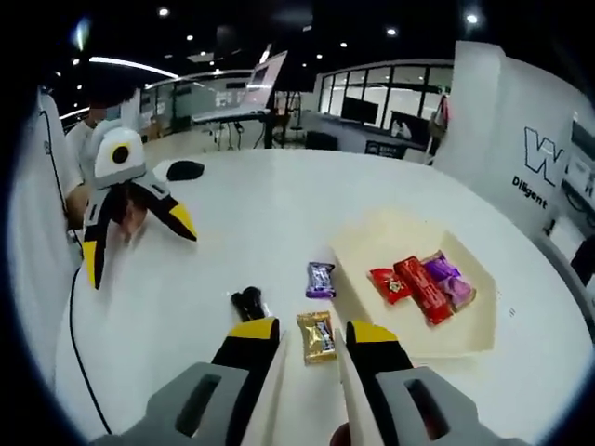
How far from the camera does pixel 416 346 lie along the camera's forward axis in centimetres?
13.2

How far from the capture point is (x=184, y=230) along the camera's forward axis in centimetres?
19.5

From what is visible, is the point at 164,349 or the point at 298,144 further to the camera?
the point at 298,144

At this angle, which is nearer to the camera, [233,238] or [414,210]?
[233,238]

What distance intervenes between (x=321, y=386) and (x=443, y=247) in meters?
0.247

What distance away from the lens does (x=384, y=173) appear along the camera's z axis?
0.545 m

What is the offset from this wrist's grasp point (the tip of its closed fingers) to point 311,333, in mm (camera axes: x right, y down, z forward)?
(-9, 24, 13)

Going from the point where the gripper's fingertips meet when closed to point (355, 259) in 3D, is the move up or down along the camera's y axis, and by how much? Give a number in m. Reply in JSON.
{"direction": "up", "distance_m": 0.024}

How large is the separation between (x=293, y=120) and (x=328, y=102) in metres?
2.276

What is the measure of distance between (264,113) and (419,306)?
2.199 feet

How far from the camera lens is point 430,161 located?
7.006ft

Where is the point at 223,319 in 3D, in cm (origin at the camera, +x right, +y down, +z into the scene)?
(-7.2, 7.3, 14.3)

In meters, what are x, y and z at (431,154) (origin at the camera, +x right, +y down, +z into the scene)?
(1.631, -1.036, 2.102)

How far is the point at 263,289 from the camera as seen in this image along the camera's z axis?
176 millimetres

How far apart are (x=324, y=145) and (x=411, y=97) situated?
7.513 feet

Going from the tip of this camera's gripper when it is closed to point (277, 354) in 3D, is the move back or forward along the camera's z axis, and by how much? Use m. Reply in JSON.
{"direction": "back", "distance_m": 0.059}

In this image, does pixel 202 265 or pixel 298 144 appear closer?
pixel 202 265

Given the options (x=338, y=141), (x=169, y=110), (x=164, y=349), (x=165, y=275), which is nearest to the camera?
(x=164, y=349)

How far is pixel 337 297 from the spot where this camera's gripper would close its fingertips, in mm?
53

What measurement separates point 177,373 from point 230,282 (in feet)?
0.340

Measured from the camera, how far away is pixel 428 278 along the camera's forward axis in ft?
0.587

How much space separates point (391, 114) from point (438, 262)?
3971 mm

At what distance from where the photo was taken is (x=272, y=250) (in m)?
0.222

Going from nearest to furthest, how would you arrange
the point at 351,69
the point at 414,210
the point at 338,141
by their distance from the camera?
the point at 414,210 → the point at 338,141 → the point at 351,69

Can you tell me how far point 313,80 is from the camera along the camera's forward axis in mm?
1988

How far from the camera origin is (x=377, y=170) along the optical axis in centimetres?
55.7

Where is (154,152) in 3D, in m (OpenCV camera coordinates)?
(-3.225, -1.666, 2.912)
